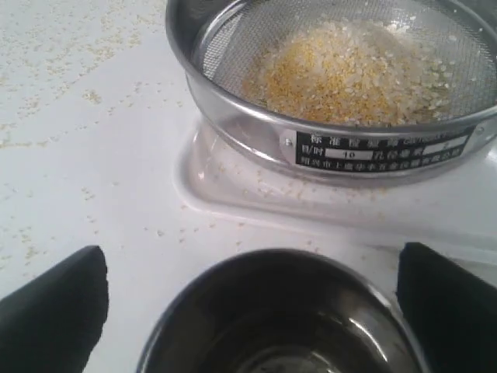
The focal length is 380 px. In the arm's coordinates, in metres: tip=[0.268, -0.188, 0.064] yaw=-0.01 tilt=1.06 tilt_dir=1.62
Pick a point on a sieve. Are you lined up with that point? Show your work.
Sieve: pixel (256, 132)
Where the gripper would land if lowered straight down: (252, 271)
Offset right in the image ~ 0.000 m
Offset up in the image ~ 0.075 m
Image right, in the arm's axes = (cos(yaw), sin(yaw)) = (cos(-0.01), sin(-0.01)) = (1.000, -0.010)
Image up, in the arm's axes = (-sin(yaw), cos(yaw)) = (0.010, 1.000)
Move = offset right * image right + offset up * image up = 0.000 * (1.000, -0.010) + 0.075 * (0.010, 1.000) = (0.001, 0.075) m
Goal = tip + move = (0.268, -0.188) + (0.001, 0.075) = (0.269, -0.113) m
Length of the move = sqrt(0.001**2 + 0.075**2) = 0.075 m
Lined up (within 0.02 m)? 0.075 >= 0.02, so no
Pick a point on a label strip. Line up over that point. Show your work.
Label strip: pixel (380, 148)
Where the gripper would land if lowered straight down: (252, 271)
Offset right in the image ~ 0.054 m
Offset up in the image ~ 0.061 m
Image right, in the arm's axes = (cos(yaw), sin(yaw)) = (cos(-0.01), sin(-0.01)) = (1.000, -0.010)
Image up, in the arm's axes = (-sin(yaw), cos(yaw)) = (0.010, 1.000)
Move = offset right * image right + offset up * image up = 0.054 * (1.000, -0.010) + 0.061 * (0.010, 1.000) = (0.055, 0.060) m
Goal = tip + move = (0.268, -0.188) + (0.055, 0.060) = (0.323, -0.128) m
Length of the move = sqrt(0.055**2 + 0.060**2) = 0.081 m
Lined up already (within 0.02 m)? 0.081 >= 0.02, so no
